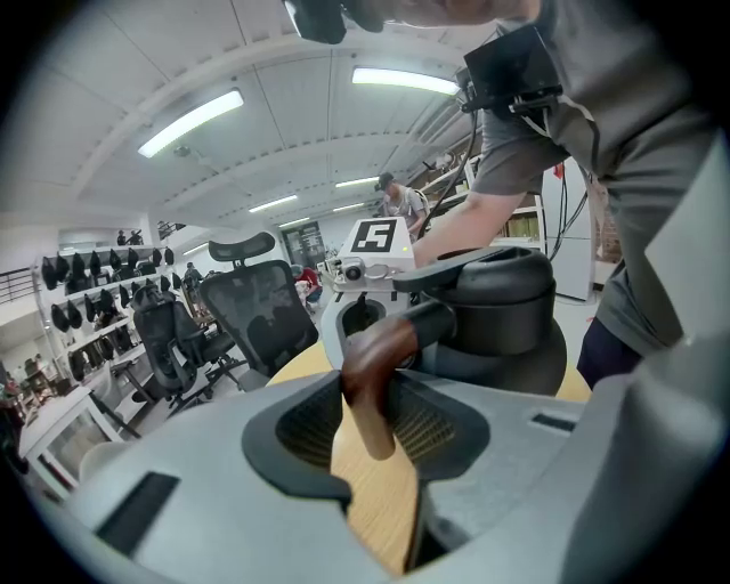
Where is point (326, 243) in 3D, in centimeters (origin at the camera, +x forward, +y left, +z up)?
(529.7, 113.8, 137.2)

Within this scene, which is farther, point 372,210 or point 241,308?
point 372,210

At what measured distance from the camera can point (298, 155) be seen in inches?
95.74

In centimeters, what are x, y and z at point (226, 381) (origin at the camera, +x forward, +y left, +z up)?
(143.1, 147.8, -103.3)

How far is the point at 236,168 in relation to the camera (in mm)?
2199

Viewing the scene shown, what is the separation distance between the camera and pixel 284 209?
4.728m

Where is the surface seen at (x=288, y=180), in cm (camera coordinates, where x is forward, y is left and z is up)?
(345.4, 174.1, 247.5)

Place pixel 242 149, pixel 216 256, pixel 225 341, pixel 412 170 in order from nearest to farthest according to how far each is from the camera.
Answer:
pixel 216 256, pixel 225 341, pixel 242 149, pixel 412 170

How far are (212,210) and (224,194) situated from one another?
2.581ft

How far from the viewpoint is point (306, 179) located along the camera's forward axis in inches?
146.79

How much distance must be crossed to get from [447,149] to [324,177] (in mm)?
2971

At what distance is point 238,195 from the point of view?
10.402ft

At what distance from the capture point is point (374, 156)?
3.374 metres

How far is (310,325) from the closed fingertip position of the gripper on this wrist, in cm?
97.6

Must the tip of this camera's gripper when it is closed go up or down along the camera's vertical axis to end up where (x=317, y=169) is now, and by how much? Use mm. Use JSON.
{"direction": "up", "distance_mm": 2709}

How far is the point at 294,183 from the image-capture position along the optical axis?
3.697m

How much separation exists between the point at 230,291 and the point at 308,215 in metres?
4.912

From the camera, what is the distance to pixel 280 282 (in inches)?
36.86

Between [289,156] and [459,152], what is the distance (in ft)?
10.529

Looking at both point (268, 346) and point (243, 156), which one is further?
point (243, 156)

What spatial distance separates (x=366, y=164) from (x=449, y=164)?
210.2cm

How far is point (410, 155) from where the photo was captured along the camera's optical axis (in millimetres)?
3520

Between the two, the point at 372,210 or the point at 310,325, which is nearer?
the point at 310,325

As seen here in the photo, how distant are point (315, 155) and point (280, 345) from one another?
3185 millimetres

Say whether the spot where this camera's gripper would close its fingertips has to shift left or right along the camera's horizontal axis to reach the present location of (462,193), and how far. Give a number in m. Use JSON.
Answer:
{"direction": "right", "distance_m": 1.647}

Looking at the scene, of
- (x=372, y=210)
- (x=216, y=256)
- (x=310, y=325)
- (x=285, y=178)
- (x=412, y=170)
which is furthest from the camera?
(x=372, y=210)

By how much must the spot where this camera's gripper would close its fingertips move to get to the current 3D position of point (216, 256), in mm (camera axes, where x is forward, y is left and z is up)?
(513, 660, 190)
